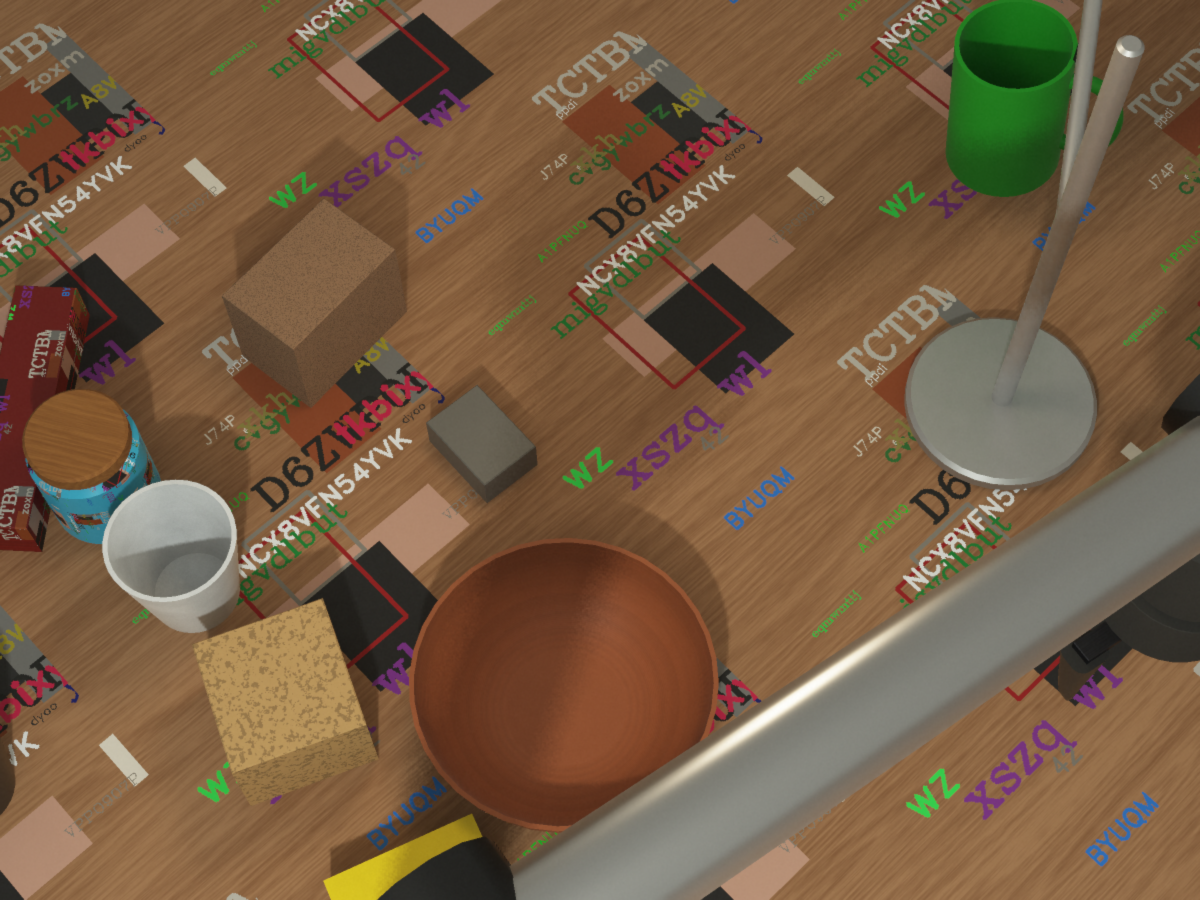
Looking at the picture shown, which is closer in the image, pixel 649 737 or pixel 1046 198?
pixel 649 737

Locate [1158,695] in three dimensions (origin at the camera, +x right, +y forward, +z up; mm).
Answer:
(356, 1250, -157)

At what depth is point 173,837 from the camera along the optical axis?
1.22m

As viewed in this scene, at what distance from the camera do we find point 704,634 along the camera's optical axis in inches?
47.73

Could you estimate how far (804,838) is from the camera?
1.21 m

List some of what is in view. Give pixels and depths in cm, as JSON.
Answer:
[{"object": "jar", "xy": [85, 459], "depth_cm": 122.6}]

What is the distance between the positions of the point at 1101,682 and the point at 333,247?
57.7 cm

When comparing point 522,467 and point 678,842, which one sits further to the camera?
point 522,467

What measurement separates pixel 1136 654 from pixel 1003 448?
0.16 metres

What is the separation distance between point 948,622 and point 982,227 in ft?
2.27

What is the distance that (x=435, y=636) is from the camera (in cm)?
122.9

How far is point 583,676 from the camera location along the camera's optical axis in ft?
4.12

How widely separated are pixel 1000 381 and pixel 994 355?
0.05 meters

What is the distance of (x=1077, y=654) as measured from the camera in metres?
1.02

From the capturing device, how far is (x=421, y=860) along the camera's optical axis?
45.97 inches

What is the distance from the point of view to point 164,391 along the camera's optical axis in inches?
53.41

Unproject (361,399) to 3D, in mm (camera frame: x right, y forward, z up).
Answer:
(-165, 1352, 35)
